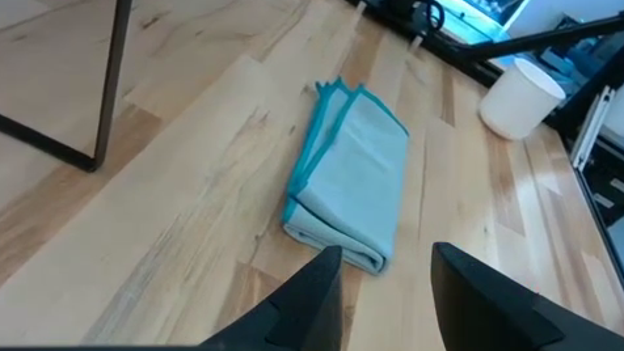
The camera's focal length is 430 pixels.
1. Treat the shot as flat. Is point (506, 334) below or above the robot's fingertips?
below
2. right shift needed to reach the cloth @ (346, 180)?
no
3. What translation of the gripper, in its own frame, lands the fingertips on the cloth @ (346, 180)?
1.1 centimeters to the left, 5.7 centimeters down, 23.4 centimeters forward
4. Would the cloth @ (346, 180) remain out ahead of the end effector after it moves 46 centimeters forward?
no
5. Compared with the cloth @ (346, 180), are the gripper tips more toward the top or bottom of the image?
bottom
